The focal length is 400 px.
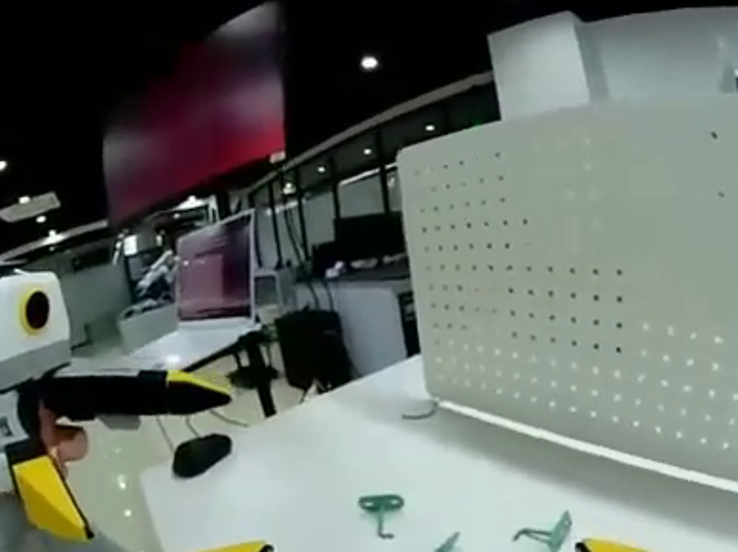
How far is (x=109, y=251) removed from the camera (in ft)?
15.61

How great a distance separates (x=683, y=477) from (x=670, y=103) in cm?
36.2

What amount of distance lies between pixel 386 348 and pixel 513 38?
2.45 m

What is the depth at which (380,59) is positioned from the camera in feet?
11.75

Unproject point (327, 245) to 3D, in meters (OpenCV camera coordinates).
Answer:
(-0.321, -0.238, 3.082)

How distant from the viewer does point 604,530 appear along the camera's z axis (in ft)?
0.80

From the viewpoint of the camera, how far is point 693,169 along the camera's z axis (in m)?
0.25

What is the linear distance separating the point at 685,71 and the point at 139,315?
16.266 feet

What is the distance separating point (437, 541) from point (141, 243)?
567.8 centimetres

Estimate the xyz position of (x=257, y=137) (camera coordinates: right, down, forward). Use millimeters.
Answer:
(-201, -252, 670)

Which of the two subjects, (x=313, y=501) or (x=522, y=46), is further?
(x=522, y=46)

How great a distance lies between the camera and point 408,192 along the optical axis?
538 millimetres

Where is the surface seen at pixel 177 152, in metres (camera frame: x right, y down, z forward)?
(-0.403, -0.274, 0.751)

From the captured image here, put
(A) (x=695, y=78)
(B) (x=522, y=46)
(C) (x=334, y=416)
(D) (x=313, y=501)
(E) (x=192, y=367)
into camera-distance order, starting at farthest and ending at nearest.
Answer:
(B) (x=522, y=46), (A) (x=695, y=78), (E) (x=192, y=367), (C) (x=334, y=416), (D) (x=313, y=501)

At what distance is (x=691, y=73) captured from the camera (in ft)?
5.71

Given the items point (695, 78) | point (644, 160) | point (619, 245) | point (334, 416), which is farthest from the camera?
point (695, 78)

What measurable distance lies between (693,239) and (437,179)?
0.31 meters

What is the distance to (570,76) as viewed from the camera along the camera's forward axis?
221.9cm

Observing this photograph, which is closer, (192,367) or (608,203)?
(608,203)

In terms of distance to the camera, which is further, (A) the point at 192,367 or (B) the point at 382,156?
(B) the point at 382,156

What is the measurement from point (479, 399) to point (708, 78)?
2739 mm

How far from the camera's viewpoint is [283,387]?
296.9 centimetres

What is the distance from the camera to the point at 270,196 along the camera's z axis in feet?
18.53
